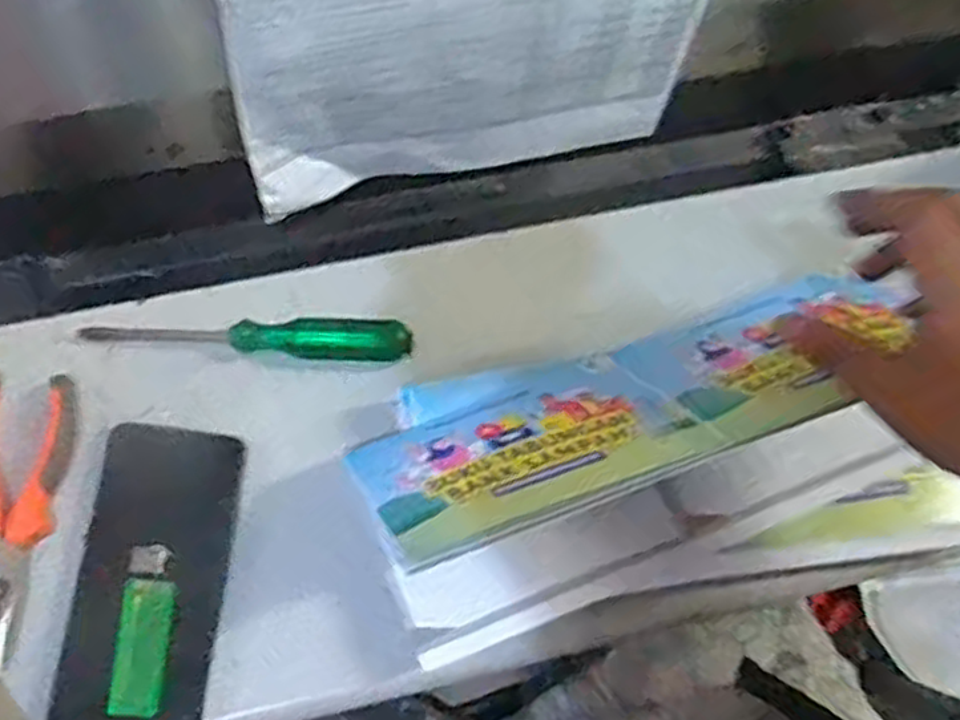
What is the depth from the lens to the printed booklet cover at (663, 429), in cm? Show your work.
Edge pixels: (368, 507), (911, 300)
Actual size across the line of sight ≈ 28.7 cm
Apparent size = √((911 - 368)² + (507 - 300)²) = 581 px
Focal length ≈ 880 px
Distance from the camera = focal length · actual size / apparent size = 880 · 28.7 / 581 = 43.5 cm
